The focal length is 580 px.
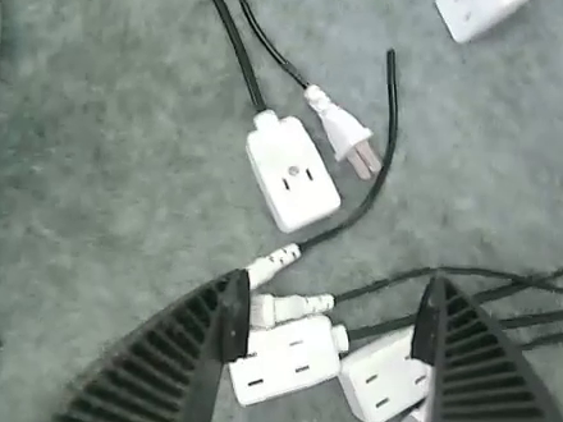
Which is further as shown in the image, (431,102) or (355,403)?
(431,102)

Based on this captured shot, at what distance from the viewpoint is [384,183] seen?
29.8cm

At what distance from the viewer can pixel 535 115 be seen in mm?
315

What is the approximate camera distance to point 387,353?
271mm

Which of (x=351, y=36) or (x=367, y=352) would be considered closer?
(x=367, y=352)

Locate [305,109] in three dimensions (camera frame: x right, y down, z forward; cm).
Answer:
(1.2, -5.2, 29.4)

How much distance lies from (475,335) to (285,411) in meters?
0.195

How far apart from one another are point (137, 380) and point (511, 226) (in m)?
0.260

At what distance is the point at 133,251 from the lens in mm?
276

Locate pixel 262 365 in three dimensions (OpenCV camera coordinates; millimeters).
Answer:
(-8, 69, 262)

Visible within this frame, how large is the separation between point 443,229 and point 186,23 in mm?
169

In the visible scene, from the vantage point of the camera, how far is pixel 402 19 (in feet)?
1.007

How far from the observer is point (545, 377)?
0.995ft

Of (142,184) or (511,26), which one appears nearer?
(142,184)

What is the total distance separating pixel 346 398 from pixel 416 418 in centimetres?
3.4

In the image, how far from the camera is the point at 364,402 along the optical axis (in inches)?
10.42

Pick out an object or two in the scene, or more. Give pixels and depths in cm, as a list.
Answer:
- white plastic plug (335,137): 28.8 cm

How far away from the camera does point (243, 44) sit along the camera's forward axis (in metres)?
0.291
